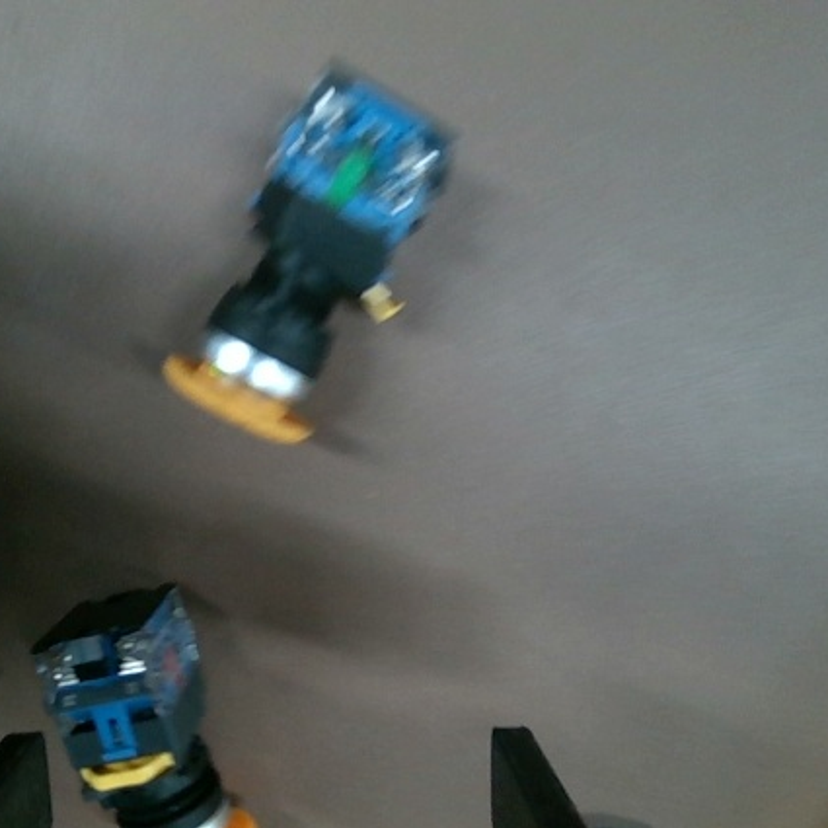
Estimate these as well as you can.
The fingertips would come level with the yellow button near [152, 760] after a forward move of 0.8 inches.
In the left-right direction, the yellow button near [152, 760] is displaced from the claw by 1.2 inches left.
